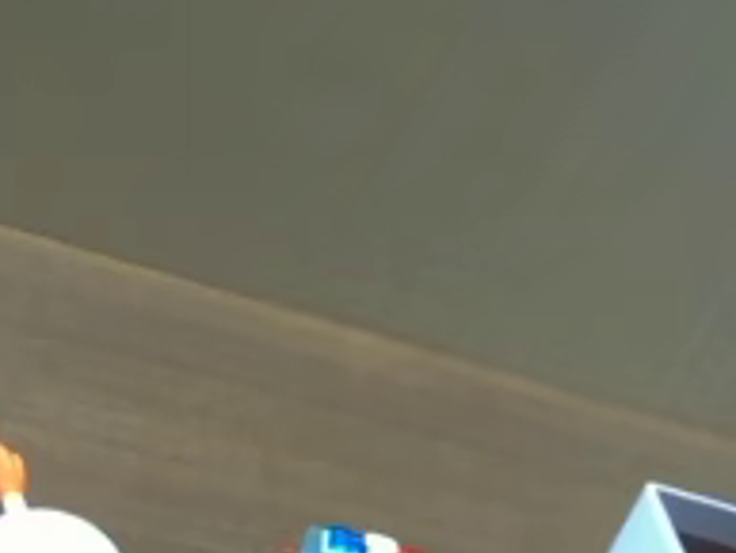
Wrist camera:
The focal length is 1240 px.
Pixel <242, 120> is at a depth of 0.592 metres.
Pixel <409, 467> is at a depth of 0.526 metres.
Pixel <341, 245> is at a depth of 0.620 metres.
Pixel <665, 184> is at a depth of 0.616 metres.
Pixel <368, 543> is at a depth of 0.330 metres.
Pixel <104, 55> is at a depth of 0.576 metres.
